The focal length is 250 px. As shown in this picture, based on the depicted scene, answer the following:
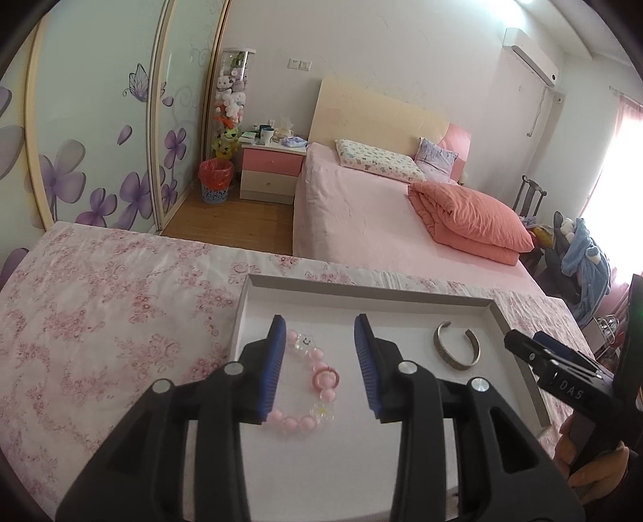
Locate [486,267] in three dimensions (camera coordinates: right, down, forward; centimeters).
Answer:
(85.2, 2.6, 106.2)

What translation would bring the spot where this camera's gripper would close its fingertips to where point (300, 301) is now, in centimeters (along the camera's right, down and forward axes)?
(-1.9, 0.3, 10.8)

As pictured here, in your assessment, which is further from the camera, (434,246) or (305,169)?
(305,169)

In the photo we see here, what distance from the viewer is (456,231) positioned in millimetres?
1021

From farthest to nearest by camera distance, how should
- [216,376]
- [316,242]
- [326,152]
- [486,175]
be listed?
[486,175] > [326,152] > [316,242] > [216,376]

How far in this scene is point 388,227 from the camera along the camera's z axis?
1.08 meters

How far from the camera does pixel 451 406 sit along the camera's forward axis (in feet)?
0.21

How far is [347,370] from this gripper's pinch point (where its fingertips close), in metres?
0.10

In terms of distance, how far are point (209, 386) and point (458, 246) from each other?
1.25 m

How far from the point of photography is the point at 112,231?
0.841 feet

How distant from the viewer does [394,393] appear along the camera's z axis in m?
0.07

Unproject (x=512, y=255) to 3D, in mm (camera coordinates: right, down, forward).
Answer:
(1098, -36, 1094)

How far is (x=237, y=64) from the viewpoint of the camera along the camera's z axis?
1270 mm

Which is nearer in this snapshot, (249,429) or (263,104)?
(249,429)

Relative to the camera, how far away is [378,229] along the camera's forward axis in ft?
3.41

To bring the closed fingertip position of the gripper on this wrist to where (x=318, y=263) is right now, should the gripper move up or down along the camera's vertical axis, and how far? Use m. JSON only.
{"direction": "up", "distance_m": 0.034}

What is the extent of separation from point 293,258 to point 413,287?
163mm

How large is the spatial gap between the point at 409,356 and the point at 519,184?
324.4 centimetres

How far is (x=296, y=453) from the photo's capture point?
0.14m

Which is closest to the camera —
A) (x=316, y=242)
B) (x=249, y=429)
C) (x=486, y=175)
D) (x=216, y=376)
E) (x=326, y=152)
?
(x=216, y=376)

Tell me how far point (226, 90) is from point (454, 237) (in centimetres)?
175.4

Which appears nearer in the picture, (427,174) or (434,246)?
(434,246)

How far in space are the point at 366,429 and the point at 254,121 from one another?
210.4cm

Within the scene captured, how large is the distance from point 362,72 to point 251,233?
153.9 cm

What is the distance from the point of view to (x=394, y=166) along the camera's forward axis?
158.7cm

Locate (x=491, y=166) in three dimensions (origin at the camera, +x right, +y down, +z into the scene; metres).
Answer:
(1.858, -1.040, 2.057)

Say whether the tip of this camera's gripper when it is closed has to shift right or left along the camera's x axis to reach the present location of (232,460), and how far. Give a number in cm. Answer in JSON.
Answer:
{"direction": "left", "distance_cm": 2.1}
